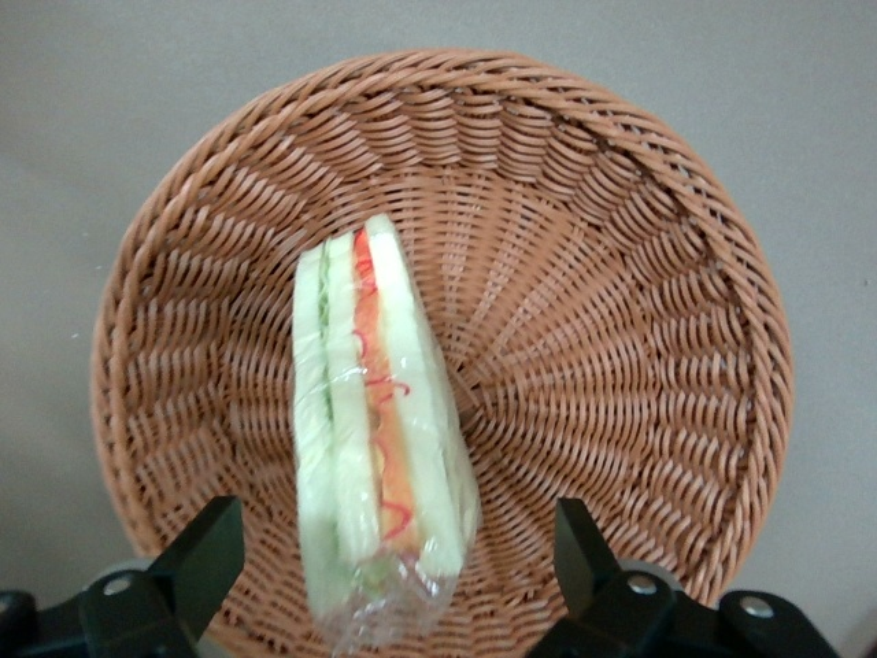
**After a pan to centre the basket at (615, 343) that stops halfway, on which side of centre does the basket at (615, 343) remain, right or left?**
right

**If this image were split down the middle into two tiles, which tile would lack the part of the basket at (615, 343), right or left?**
left

